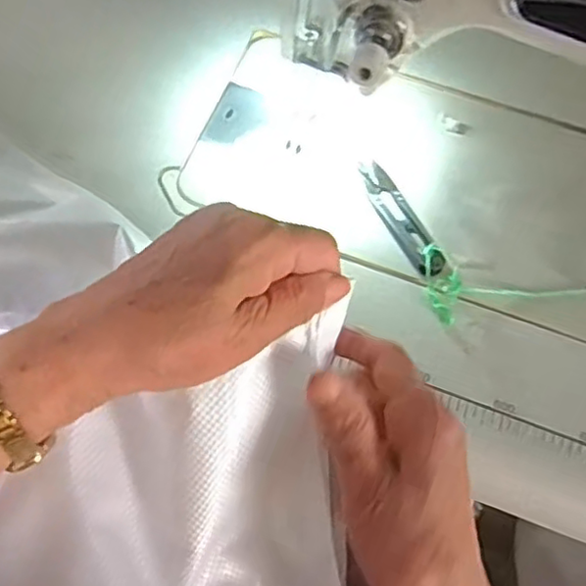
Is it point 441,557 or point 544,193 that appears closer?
point 441,557

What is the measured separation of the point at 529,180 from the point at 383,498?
0.285 meters

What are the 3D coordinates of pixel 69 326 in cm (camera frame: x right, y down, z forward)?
(-8.5, 1.3, 23.3)

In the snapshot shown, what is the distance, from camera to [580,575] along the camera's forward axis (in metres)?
0.770

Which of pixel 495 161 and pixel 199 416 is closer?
pixel 199 416

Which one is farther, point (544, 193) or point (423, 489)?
point (544, 193)

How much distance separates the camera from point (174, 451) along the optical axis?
0.923ft

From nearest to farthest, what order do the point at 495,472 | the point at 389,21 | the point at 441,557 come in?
the point at 441,557 → the point at 389,21 → the point at 495,472

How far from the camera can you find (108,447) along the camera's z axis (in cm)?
29.5

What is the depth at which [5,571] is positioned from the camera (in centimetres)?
25.8

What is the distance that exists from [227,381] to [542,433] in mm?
197

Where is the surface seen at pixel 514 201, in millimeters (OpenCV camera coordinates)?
(144, -58, 453)

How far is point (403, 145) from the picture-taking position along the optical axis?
1.543 ft

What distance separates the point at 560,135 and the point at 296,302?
31.2cm

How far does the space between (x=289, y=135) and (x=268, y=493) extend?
0.816 feet

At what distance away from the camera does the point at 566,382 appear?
15.65 inches

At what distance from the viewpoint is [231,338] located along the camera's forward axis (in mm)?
242

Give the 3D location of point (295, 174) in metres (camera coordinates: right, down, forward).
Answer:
(0.000, -0.077, 0.442)

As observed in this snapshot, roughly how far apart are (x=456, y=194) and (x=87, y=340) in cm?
29.8

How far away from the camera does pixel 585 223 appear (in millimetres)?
446

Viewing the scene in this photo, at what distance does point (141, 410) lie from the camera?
0.966 ft

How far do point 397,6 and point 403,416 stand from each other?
19.5 cm

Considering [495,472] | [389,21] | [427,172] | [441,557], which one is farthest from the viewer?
[427,172]
